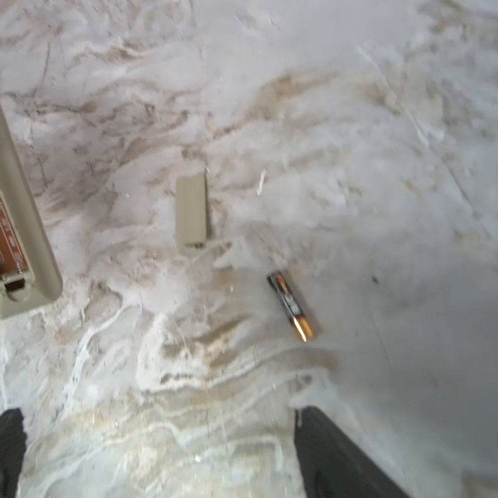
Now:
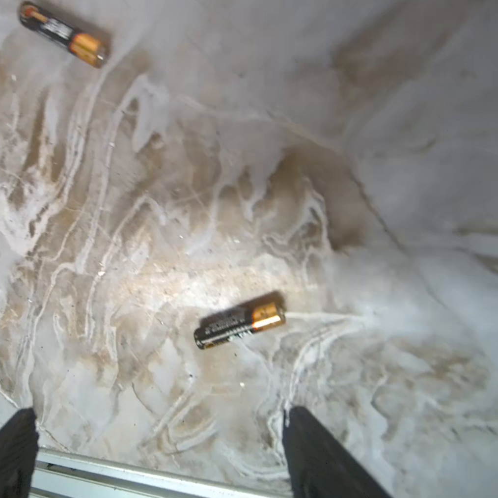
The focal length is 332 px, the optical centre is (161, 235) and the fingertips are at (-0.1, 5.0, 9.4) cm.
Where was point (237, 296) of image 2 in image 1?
out of view
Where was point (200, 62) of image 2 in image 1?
[370, 398]
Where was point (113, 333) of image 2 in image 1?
out of view
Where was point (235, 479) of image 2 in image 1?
out of view
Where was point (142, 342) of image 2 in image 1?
out of view
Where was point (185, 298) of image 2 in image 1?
out of view
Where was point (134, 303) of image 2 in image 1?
out of view
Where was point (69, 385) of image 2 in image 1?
out of view
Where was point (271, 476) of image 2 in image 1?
out of view
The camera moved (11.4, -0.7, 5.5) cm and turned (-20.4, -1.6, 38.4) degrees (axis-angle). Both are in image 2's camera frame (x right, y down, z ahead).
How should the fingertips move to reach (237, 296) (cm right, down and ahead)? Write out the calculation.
Same point in image 1: out of view, so can't triangulate
Depth ≈ 15.5 cm
Right of the camera ≈ 3.5 cm
Down from the camera ≈ 2.7 cm
Offset = (right, down, depth) − fingertips = (3.5, 2.7, 15.5) − (-0.1, 5.0, 9.4) = (3.6, -2.3, 6.1) cm
Would the fingertips close on that exact spot? no
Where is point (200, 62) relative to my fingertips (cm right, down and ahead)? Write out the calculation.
Same point in image 1: (370, 398)
Lens distortion: small
With the camera's turn undone = (370, 398) rotated by (20.4, 1.6, -38.4) degrees = (394, 118)
Disparity in x = 394 − 200 = 194 px
Pixels from centre = 394 − 161 = 233 px
Depth = (focal length × move right − pixels from centre × move ahead) / disparity = (332 × 11.4 − 233 × 5.5) / 194 = (3784.8 − 1281.5) / 194 = 2503.3 / 194 = 12.9 cm
Right of the camera ≈ 1.5 cm
Down from the camera ≈ -6.3 cm
Offset = (right, down, depth) − fingertips = (1.5, -6.3, 12.9) − (-0.1, 5.0, 9.4) = (1.6, -11.3, 3.5) cm
Would the fingertips close on that exact spot? no
